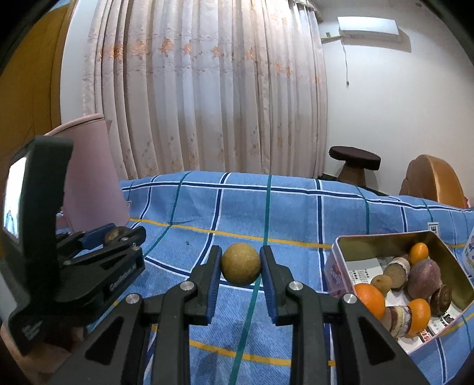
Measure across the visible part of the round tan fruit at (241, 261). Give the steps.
Real size ≈ 2.8 cm
Opposite edges: (241, 242), (241, 287)
Size in the image = 287 - 242 = 45 px
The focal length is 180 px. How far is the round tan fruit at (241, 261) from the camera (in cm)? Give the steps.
Distance from the camera = focal length * real size / size in the image = 180 * 2.8 / 45 = 11.2 cm
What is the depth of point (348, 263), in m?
0.196
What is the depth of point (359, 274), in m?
0.176
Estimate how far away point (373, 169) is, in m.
1.509
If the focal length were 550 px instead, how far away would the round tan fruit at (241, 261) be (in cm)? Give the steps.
Distance from the camera = focal length * real size / size in the image = 550 * 2.8 / 45 = 34.2 cm
